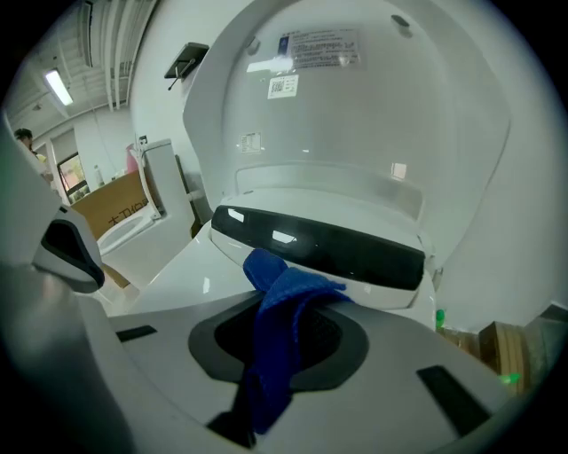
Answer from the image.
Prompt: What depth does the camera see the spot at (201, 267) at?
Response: In this image, the depth of the spot at (201, 267) is roughly 0.193 m.

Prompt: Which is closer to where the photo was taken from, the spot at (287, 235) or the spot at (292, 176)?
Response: In the comparison between the spot at (287, 235) and the spot at (292, 176), the closer to the camera is the spot at (287, 235).

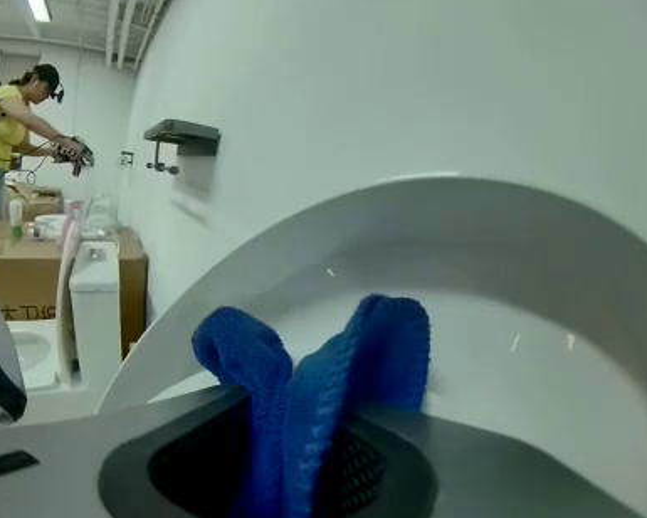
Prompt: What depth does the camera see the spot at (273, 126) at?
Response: In this image, the depth of the spot at (273, 126) is roughly 0.310 m.

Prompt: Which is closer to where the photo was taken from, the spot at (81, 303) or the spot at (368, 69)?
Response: In the comparison between the spot at (81, 303) and the spot at (368, 69), the closer to the camera is the spot at (368, 69).

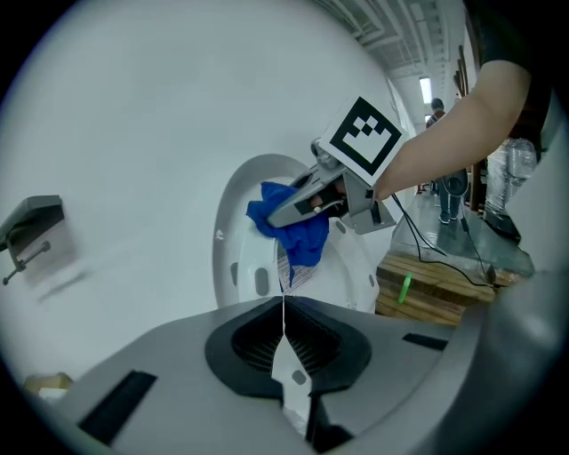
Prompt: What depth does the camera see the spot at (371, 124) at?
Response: In this image, the depth of the spot at (371, 124) is roughly 0.082 m.

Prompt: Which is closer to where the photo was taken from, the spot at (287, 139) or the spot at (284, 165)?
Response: In the comparison between the spot at (287, 139) and the spot at (284, 165), the closer to the camera is the spot at (284, 165).

